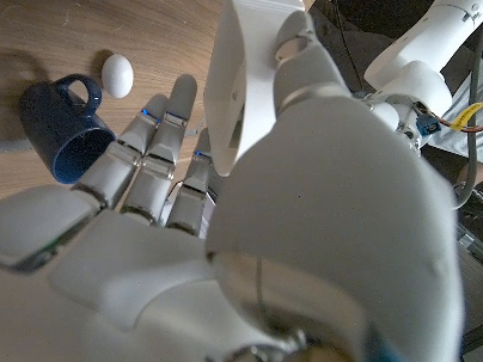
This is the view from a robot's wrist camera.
Could the gripper sweep through the whole right half of the photo and hit the ball?
no
A card covers exactly one half of the image, left or right. Which half must it be if the mug is showing?
right
